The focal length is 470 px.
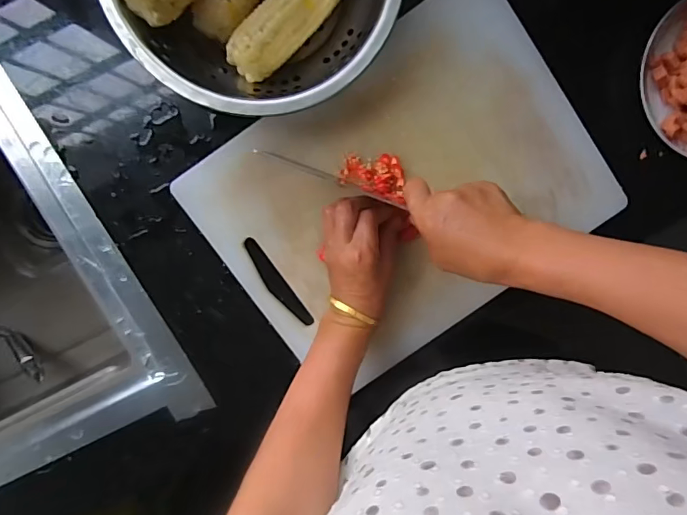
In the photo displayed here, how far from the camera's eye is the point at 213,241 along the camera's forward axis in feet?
1.688

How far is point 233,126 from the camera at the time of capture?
526 mm

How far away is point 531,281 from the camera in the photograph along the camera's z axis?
13.46 inches

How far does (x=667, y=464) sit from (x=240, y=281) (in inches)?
16.63

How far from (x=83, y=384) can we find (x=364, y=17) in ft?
1.786

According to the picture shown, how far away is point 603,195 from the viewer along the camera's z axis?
474mm

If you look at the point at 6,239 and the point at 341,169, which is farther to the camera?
the point at 6,239

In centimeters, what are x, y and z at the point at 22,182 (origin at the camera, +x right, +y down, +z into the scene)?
(-33.2, -7.8, 53.7)

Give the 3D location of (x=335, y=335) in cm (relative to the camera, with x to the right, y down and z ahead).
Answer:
(-0.6, 7.4, 45.0)

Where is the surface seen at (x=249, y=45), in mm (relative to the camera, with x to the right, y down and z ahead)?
(-84, -196, 453)

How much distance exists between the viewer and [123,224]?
0.536m

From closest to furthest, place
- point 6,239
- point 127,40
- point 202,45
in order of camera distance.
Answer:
point 127,40
point 202,45
point 6,239

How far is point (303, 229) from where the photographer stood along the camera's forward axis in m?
0.507

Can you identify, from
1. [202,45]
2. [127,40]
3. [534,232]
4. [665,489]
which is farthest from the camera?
[202,45]

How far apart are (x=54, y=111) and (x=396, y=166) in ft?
1.173

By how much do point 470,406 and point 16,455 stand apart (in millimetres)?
581

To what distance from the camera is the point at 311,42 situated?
0.501 metres

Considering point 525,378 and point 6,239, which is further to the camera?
point 6,239

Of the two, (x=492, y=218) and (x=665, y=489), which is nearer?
(x=665, y=489)

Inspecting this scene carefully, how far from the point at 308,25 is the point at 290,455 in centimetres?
38.8

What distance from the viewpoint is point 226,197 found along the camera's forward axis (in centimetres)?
50.4

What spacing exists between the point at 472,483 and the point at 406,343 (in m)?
0.320

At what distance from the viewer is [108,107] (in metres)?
0.523
